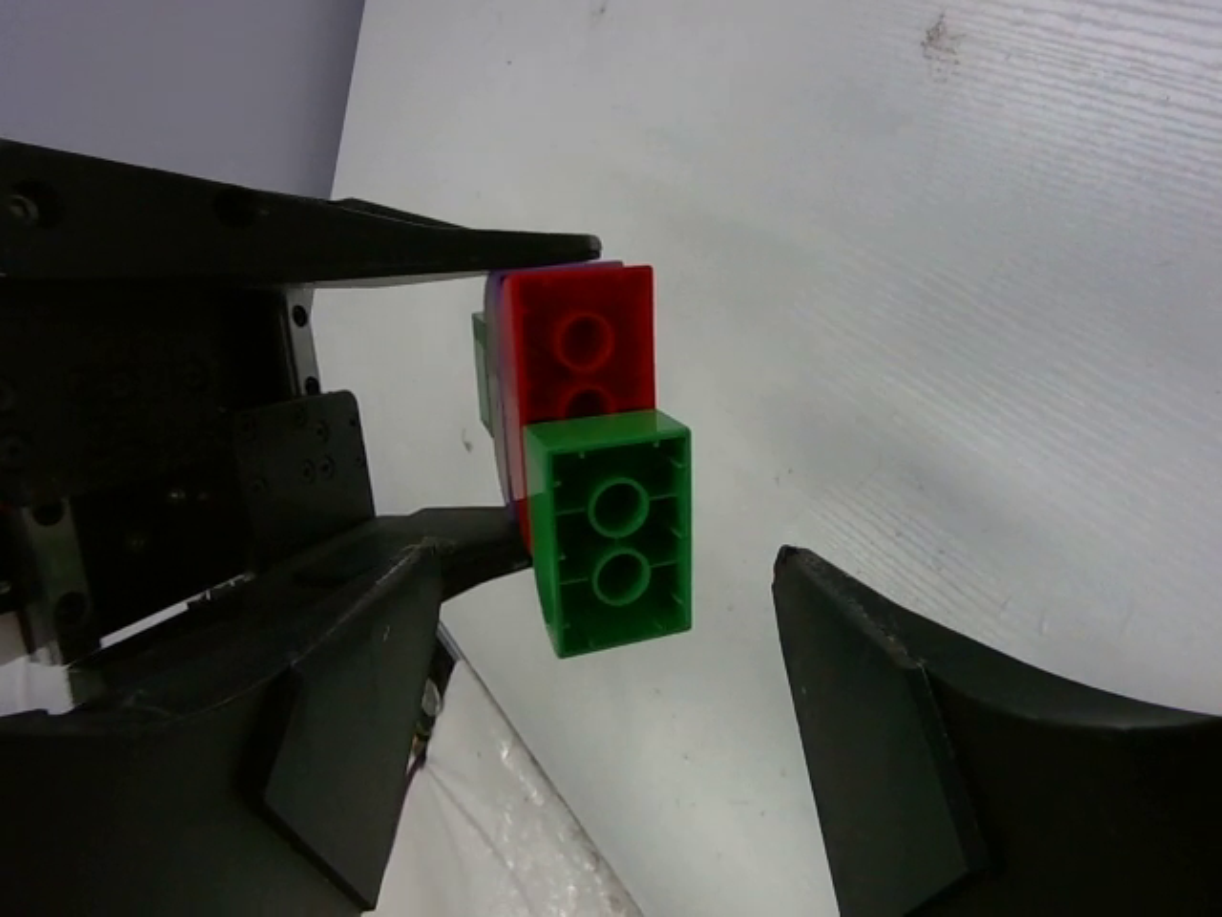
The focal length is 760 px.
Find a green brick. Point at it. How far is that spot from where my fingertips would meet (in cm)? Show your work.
Where the fingertips would meet: pixel (604, 561), depth ~ 14.9 cm
Green brick: pixel (608, 478), depth ~ 15.5 cm
Forward = object depth - fingertip depth = 15.5 - 14.9 = 0.6 cm
Right of the fingertips ~ 0.1 cm
Down from the fingertips ~ -1.6 cm
Straight-line distance = sqrt(forward**2 + right**2 + down**2) = sqrt(0.6**2 + 0.1**2 + (-1.6)**2) = 1.7 cm
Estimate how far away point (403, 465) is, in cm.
58.4
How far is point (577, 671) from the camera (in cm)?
44.5
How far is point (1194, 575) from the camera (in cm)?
22.4
